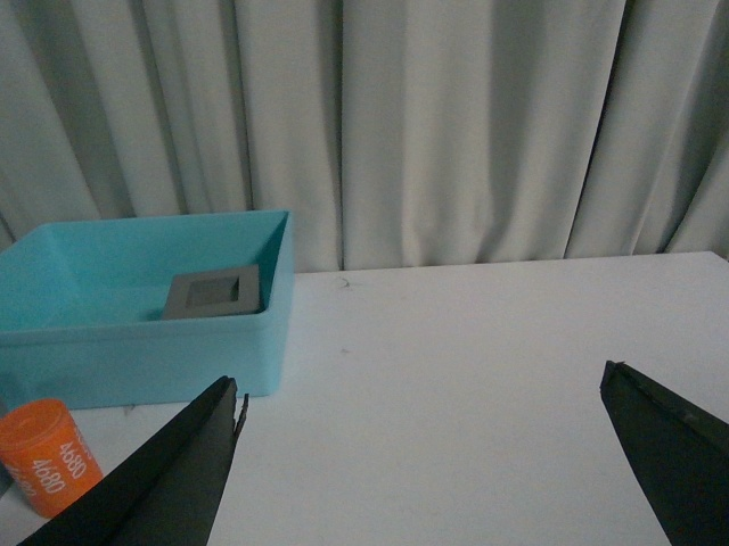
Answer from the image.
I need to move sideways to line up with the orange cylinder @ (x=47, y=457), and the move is twenty-three centimetres left.
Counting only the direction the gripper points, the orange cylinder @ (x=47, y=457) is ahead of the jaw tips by thirteen centimetres.
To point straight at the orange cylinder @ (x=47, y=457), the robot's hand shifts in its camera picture down.
